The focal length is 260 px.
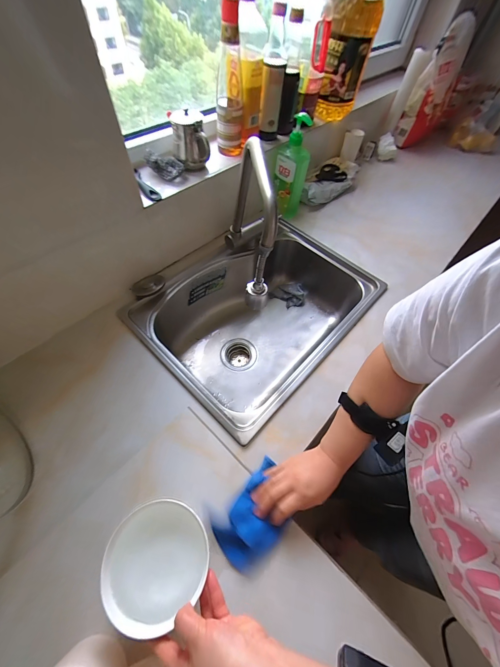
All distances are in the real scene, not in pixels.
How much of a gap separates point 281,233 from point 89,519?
833 mm

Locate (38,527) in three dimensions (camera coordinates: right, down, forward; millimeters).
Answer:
(-336, 308, 414)

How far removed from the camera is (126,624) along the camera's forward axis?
29.8 centimetres

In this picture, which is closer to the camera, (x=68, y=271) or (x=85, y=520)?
(x=85, y=520)

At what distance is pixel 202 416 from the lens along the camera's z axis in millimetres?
506

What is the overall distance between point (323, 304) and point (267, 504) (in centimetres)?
63.2

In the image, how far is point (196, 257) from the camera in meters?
0.754

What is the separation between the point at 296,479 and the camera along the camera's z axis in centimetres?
40.9

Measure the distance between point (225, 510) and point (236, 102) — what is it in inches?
35.01

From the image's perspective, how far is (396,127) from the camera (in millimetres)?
1110

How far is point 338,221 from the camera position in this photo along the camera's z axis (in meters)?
0.883

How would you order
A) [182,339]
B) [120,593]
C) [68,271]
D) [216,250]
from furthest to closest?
[182,339]
[216,250]
[68,271]
[120,593]

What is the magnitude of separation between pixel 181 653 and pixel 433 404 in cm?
37.9

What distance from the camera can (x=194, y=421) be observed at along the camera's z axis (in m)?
0.498

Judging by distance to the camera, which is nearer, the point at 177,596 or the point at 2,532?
the point at 177,596

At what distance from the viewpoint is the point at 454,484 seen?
236mm

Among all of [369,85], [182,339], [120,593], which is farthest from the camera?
[369,85]

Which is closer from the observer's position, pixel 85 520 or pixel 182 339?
pixel 85 520

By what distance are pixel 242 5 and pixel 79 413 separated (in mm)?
941

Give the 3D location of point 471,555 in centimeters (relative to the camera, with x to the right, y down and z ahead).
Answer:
(19.5, 19.5, 22.9)

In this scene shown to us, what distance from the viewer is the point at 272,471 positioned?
447 millimetres

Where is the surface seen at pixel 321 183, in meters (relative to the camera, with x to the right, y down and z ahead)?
(0.250, -0.525, 0.911)

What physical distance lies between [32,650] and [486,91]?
7.507ft
